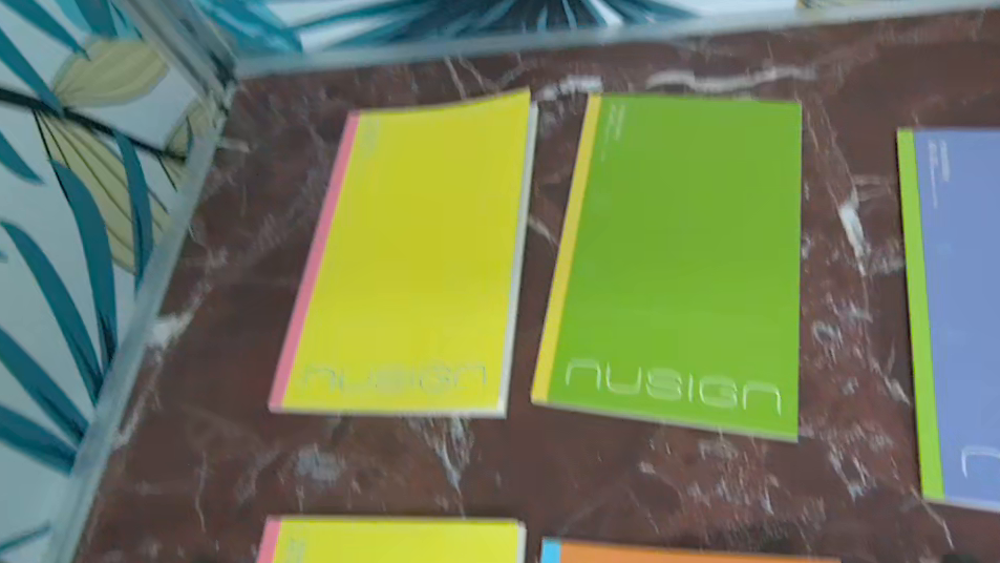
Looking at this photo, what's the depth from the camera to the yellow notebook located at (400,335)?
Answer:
~43.9 cm
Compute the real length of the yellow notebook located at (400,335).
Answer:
~21.0 cm
